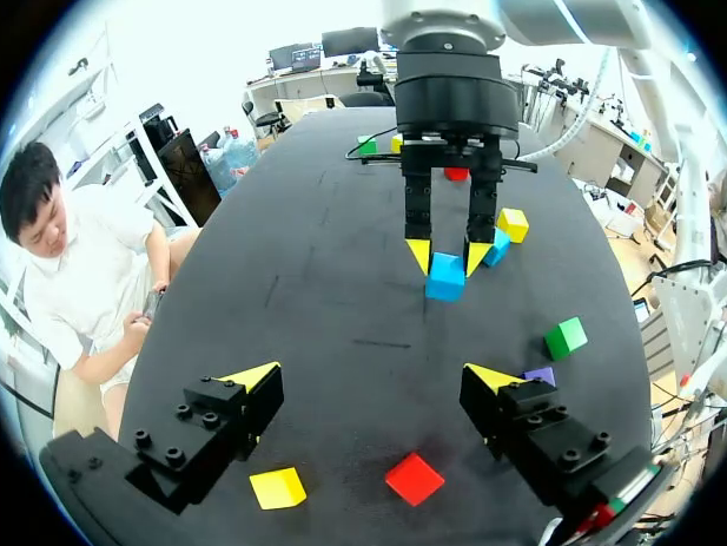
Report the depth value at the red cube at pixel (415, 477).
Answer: 0.125 m.
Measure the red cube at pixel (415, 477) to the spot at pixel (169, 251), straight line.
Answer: 0.835 m.
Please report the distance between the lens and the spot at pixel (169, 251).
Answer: 0.606 m.
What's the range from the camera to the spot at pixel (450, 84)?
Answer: 0.080 m.
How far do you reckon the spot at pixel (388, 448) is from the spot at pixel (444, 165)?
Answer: 0.220 m.
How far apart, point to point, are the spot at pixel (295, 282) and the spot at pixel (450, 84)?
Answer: 0.236 m.
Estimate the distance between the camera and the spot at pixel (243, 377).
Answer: 0.086 m.
